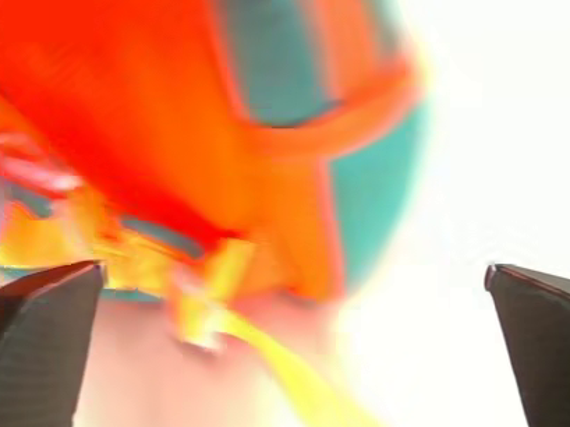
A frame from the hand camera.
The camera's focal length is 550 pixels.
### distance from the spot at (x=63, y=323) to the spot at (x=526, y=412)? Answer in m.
It comes to 0.077 m.

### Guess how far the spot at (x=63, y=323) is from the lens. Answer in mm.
Maybe 81 mm.

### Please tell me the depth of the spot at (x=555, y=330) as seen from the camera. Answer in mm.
It's about 81 mm away.

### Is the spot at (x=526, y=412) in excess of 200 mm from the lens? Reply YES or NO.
NO

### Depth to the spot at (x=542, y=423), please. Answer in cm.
Somewhere near 8.4 cm.

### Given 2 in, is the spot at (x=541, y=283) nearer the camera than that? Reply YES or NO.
NO

